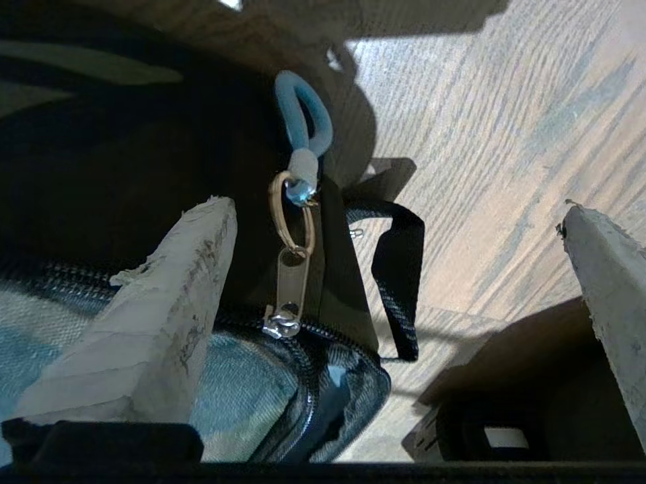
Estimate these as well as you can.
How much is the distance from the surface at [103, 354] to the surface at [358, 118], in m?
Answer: 0.227
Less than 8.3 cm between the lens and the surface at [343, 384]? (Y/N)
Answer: N
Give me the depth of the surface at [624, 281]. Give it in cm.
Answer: 8.7
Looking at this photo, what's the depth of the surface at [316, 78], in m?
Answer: 0.254
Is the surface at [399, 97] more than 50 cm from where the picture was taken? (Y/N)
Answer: N
